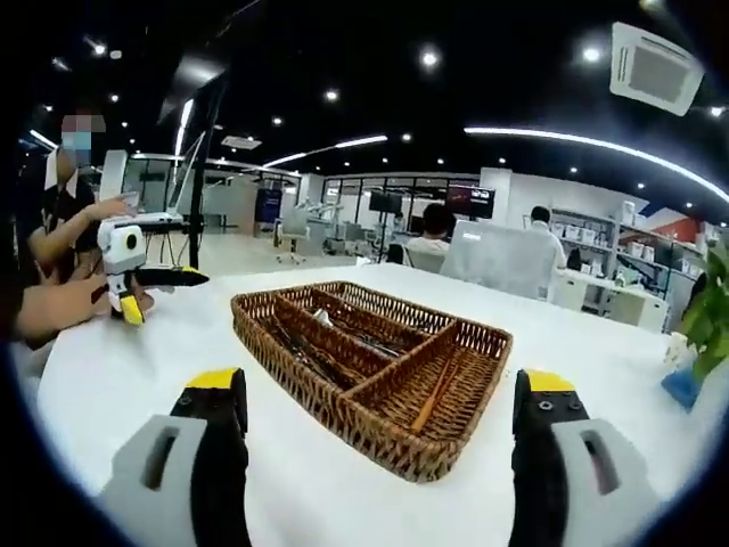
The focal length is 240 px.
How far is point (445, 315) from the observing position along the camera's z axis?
1.196 feet

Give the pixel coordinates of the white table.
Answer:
(137, 388)

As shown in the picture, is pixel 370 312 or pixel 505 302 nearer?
pixel 370 312

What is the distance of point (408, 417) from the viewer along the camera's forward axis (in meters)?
0.198

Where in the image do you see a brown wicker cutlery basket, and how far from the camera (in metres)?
[342,401], 0.162 metres

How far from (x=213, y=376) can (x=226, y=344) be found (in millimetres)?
244

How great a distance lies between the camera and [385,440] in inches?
5.41

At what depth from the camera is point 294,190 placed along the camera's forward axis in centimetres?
525.8

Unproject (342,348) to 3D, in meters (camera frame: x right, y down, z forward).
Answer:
(-0.041, 0.101, 0.278)

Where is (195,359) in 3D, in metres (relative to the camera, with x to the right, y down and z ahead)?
(-0.228, 0.119, 0.222)

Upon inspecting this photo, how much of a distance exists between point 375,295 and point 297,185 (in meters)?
5.356

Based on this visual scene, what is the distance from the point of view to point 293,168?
5.203 m

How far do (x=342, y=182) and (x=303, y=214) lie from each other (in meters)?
1.417

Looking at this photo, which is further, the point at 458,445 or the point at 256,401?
the point at 256,401

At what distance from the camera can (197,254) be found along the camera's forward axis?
2.175 feet

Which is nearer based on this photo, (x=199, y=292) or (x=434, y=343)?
(x=434, y=343)

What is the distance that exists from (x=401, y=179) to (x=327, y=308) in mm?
5338

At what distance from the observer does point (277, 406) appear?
0.197 m

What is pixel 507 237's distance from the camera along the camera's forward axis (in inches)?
35.25
